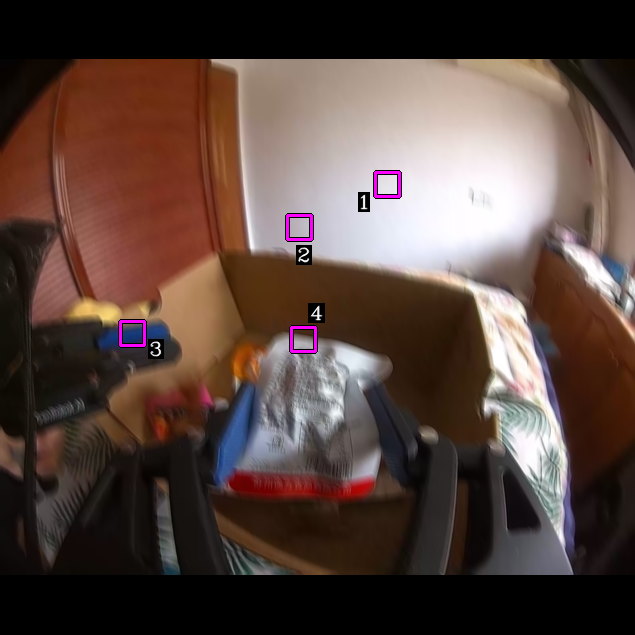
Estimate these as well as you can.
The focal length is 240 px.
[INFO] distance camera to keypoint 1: 58.2 inches.
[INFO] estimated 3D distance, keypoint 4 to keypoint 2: 78.0 inches.
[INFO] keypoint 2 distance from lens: 76.5 inches.
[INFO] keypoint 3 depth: 5.7 inches.
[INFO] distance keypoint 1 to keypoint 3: 70.4 inches.
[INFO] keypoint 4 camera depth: 5.3 inches.
